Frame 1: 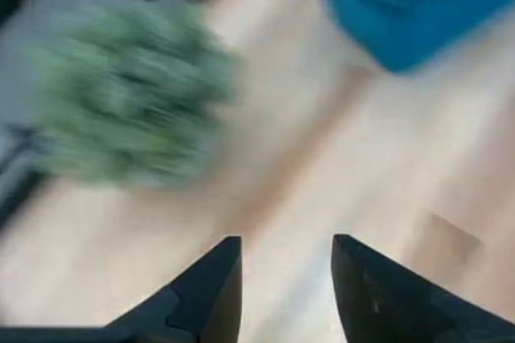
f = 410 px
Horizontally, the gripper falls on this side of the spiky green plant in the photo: right
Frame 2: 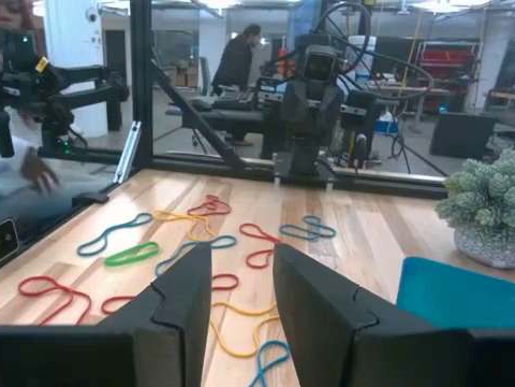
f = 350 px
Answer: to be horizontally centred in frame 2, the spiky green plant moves left.
